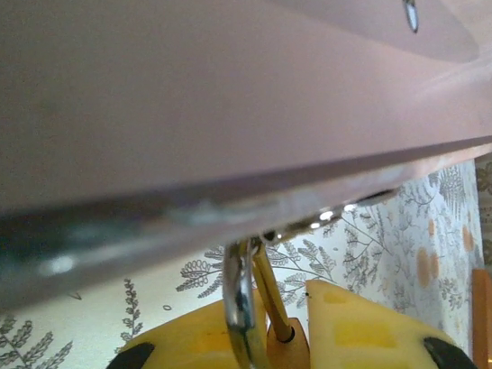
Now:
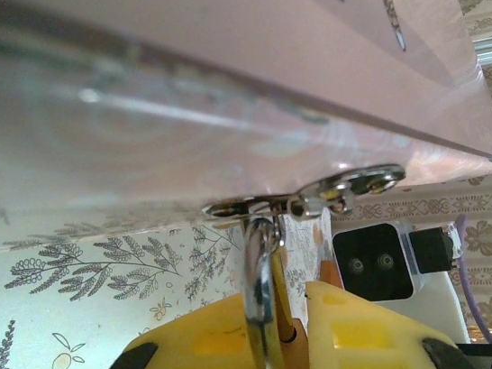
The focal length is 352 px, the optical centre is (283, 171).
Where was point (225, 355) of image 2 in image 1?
on the gripper
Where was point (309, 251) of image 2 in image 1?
[460, 258]
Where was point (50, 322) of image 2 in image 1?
hidden
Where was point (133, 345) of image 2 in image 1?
on the gripper
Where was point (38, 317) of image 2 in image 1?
hidden
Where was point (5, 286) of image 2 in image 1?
[177, 288]
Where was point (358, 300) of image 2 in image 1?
on the gripper
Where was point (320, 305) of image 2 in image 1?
on the gripper
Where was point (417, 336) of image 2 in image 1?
on the gripper
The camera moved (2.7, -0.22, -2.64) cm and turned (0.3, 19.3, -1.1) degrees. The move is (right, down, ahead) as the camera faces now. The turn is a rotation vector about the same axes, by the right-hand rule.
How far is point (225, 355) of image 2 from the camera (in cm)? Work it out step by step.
Same point in image 1: it moves with the camera, so can't triangulate
Depth ≈ 6.1 cm
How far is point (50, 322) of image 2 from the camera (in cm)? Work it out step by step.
Same point in image 1: hidden, so can't triangulate
Depth ≈ 14.3 cm
